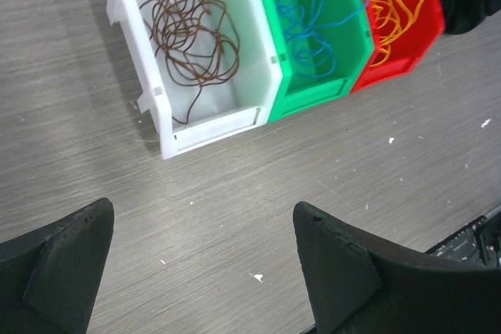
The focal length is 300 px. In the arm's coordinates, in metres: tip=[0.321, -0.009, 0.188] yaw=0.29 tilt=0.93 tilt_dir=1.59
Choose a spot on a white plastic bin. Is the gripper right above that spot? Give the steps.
White plastic bin: pixel (216, 118)
Going straight down, the gripper lands at: (146, 188)
Gap right in the picture ≈ 0.060 m
Gap up in the picture ≈ 0.069 m
Picture right, in the arm's axes = (cos(yaw), sin(yaw)) = (cos(0.29), sin(0.29)) = (0.958, 0.286)
Picture up, in the arm's axes = (-sin(yaw), cos(yaw)) = (-0.286, 0.958)
Move = gap right · picture right + gap up · picture up = 0.060 · (0.958, 0.286) + 0.069 · (-0.286, 0.958) = (0.038, 0.083) m
New position = tip + move = (0.321, -0.009) + (0.038, 0.083) = (0.359, 0.074) m
Length of the move = √(0.038² + 0.083²) = 0.091 m
Lined up (within 0.02 m)? 0.091 ≥ 0.02, so no
